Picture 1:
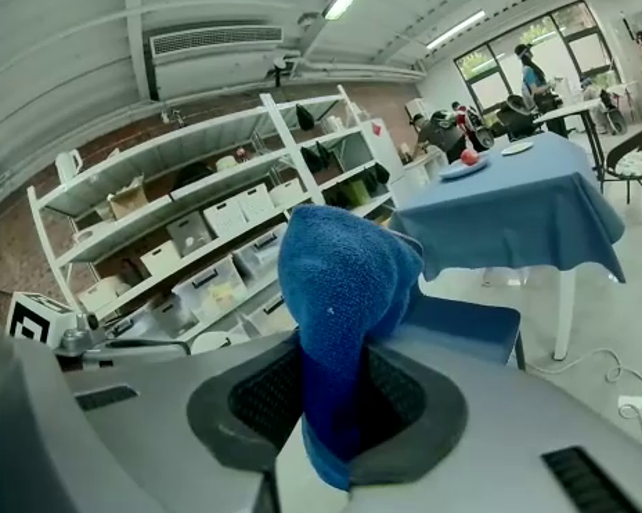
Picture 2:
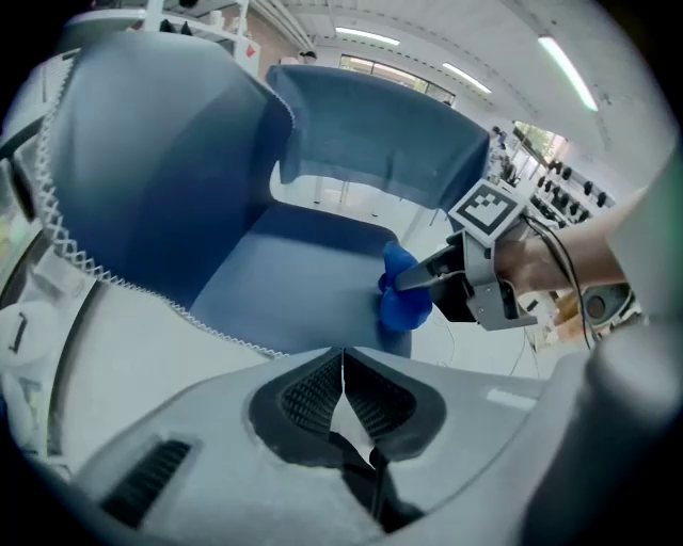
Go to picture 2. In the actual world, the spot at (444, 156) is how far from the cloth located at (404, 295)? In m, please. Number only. 0.43
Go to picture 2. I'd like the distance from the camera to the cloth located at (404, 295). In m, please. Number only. 0.22
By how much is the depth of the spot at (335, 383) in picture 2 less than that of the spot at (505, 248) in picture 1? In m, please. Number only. 0.44
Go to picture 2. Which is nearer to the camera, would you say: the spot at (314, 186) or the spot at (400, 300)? spot at (400, 300)
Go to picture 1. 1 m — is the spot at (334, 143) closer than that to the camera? nope
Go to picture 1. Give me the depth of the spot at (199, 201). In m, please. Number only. 1.60
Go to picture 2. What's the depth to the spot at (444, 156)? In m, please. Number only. 0.35
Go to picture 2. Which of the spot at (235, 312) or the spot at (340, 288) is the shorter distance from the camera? spot at (235, 312)
